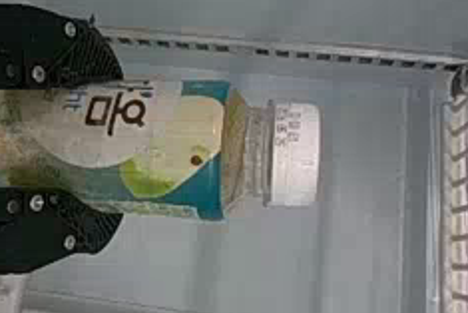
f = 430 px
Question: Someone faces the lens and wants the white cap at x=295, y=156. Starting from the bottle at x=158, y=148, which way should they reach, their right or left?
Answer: left

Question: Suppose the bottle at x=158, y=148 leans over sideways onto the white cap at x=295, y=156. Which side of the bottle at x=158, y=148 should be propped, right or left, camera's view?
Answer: right

